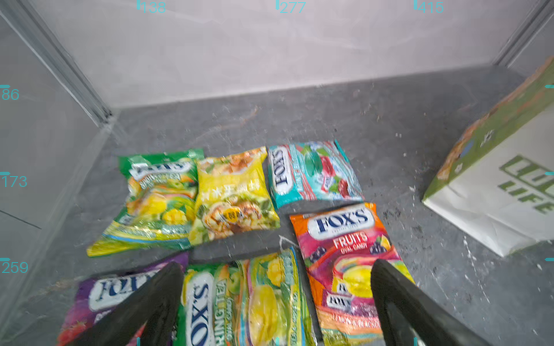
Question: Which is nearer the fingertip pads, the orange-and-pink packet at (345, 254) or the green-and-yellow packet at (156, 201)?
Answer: The orange-and-pink packet

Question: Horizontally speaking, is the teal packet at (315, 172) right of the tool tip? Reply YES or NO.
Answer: YES

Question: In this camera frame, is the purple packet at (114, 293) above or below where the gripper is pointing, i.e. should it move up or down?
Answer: Down

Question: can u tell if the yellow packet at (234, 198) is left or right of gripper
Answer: Left

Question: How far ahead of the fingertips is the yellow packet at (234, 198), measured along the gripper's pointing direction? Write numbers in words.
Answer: One hundred sixty-six millimetres

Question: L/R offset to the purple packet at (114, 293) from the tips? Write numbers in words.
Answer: Left one hundred eighty-nine millimetres

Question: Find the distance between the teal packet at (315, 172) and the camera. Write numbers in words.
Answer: Three hundred eighteen millimetres

